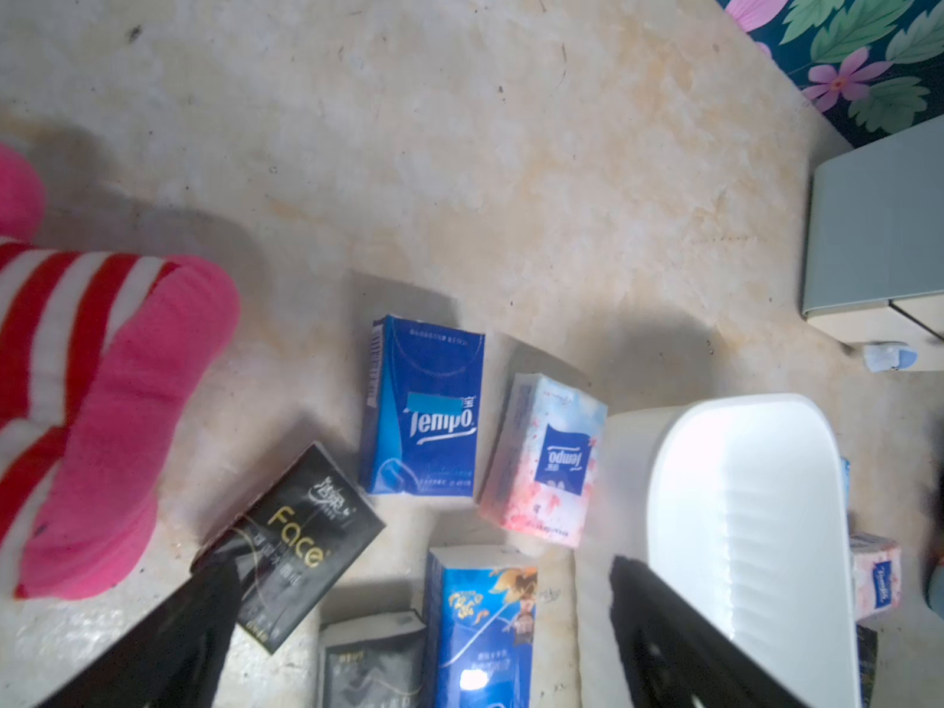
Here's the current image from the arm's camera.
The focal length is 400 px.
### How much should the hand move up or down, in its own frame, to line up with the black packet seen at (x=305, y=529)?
43 mm down

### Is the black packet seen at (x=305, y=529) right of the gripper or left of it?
left

